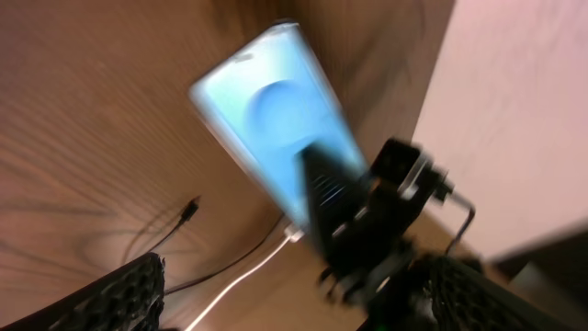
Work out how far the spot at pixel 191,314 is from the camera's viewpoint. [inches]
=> 26.0 in
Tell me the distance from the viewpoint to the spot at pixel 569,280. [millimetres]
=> 689 mm
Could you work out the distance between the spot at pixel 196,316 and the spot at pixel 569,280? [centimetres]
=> 87.4 cm
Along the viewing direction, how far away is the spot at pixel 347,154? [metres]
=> 0.219 m
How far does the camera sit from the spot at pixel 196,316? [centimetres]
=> 69.3 cm
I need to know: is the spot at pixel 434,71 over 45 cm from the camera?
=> yes
